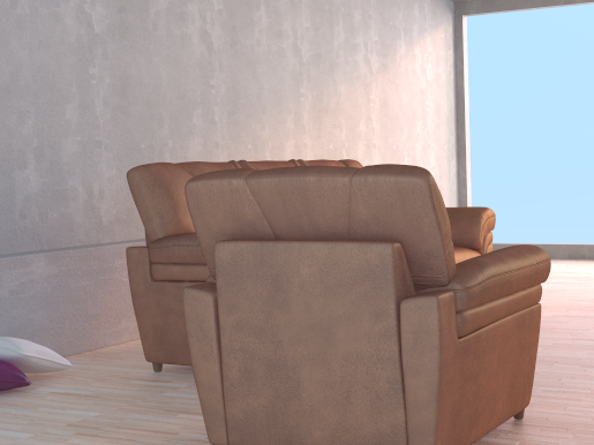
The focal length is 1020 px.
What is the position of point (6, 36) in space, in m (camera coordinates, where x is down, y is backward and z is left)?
(-0.92, -5.20, 1.42)

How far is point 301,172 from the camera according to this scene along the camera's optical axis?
299 cm

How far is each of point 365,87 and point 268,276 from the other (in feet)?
17.6

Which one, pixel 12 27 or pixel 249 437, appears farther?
pixel 12 27

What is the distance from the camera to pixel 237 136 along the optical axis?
22.3ft

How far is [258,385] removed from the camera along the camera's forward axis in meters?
3.14

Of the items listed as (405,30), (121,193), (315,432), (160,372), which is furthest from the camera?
(405,30)

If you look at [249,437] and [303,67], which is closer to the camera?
[249,437]

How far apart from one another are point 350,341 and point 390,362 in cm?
14

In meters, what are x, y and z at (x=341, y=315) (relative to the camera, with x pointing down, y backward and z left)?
(0.27, -2.95, -0.13)

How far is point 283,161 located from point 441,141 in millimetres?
4104

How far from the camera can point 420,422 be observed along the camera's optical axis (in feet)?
9.39

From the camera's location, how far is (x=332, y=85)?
782cm

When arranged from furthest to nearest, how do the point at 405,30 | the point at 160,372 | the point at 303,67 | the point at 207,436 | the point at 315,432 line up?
the point at 405,30 → the point at 303,67 → the point at 160,372 → the point at 207,436 → the point at 315,432

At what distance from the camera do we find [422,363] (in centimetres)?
283

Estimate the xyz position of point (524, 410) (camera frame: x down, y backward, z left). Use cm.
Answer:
(67, -357, -80)

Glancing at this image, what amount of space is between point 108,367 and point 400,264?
246 centimetres

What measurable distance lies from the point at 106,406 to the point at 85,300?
1363 millimetres

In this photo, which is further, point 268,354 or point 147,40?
point 147,40

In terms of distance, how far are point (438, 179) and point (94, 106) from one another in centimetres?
445

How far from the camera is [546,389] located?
4.04m

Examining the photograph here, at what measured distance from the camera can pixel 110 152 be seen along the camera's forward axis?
5807 mm

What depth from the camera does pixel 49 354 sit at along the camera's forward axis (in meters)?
4.71
